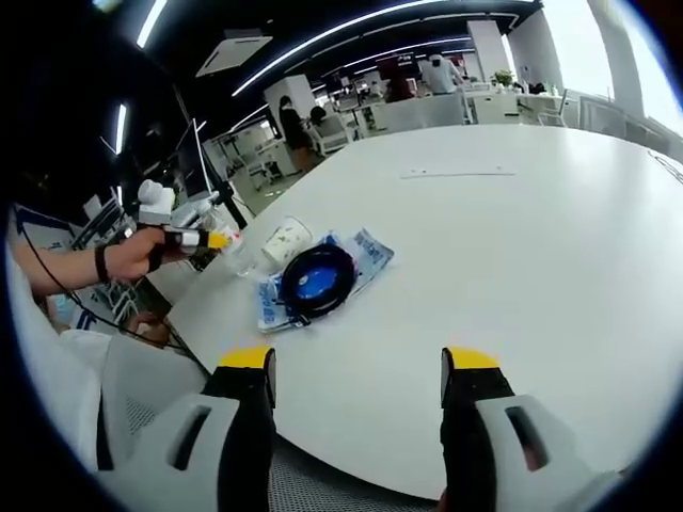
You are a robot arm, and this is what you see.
Which is closer to the camera if you compare the spot at pixel 227,246 and the flat strip at 457,173?
Answer: the spot at pixel 227,246
Need depth of the spot at pixel 432,194 from the camera.
Answer: approximately 0.44m
Depth check: is the spot at pixel 495,114 in front of the spot at pixel 491,287 from the camera's point of view? Answer yes or no.
Answer: no
Estimate the camera's range to the spot at pixel 270,132.
Answer: approximately 4.68m
